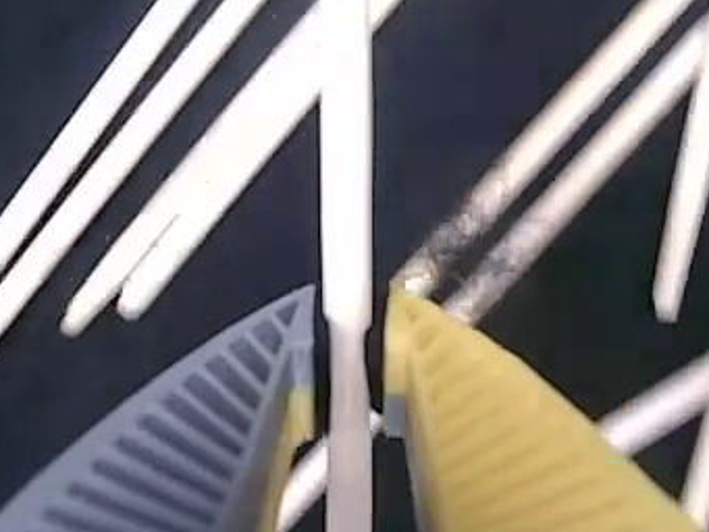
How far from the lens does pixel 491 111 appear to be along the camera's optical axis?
172 millimetres

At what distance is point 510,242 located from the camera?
17.9 cm

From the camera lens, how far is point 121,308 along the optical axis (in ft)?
0.594

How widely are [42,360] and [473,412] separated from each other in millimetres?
105

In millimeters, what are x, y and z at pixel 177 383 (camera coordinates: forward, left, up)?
(112, 20, -13)

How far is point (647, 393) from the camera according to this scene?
0.626ft

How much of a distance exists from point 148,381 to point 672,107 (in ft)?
0.367

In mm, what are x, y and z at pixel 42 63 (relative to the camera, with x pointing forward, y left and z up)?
(166, 55, 36)

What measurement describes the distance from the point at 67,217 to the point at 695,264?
11.9 centimetres

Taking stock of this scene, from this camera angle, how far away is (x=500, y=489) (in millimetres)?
96

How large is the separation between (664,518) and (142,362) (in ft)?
0.387

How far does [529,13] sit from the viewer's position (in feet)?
0.545

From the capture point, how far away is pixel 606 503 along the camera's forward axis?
93mm

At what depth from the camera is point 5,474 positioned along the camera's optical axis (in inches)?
7.56

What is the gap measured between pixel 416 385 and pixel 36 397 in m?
0.100

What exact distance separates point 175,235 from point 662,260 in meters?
0.092

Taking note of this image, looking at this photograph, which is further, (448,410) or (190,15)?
(190,15)

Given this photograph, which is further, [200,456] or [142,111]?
[142,111]

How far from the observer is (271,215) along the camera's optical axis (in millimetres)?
177

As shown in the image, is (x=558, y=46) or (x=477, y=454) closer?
(x=477, y=454)

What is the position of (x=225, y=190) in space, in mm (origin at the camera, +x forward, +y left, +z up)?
(173, 24, 14)
